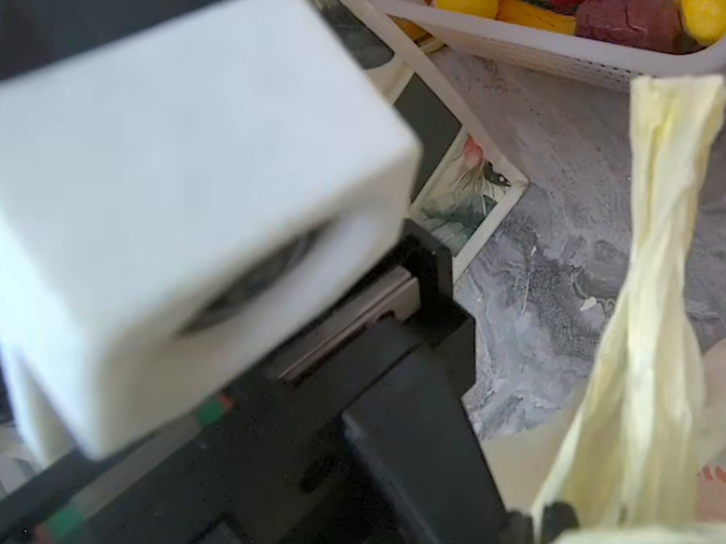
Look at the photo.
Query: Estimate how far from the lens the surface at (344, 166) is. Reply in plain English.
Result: Its depth is about 5.4 cm.
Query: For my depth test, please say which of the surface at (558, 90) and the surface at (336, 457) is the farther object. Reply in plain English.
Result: Probably the surface at (558, 90).
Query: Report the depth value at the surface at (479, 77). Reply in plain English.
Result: Its depth is about 55.7 cm.
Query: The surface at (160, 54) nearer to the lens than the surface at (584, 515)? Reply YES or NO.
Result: YES.
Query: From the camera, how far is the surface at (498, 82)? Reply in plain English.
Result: Roughly 54.2 cm from the viewpoint.
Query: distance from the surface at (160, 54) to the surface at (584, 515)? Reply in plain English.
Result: My estimate is 8.1 cm.
